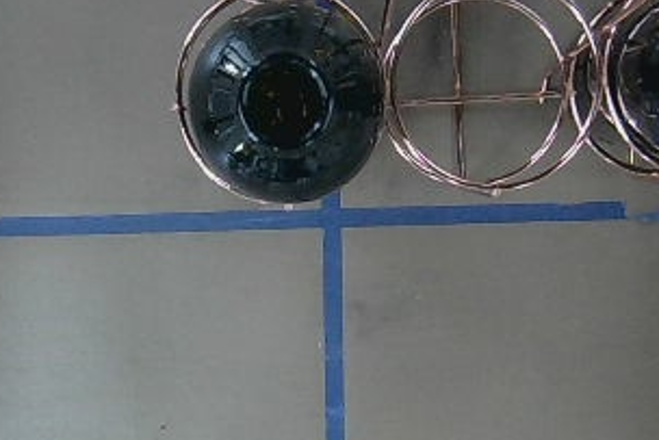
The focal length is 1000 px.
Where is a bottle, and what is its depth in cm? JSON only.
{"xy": [287, 74], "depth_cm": 26.2}
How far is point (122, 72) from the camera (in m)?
0.510
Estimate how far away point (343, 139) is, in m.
0.344
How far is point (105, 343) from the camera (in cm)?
53.1
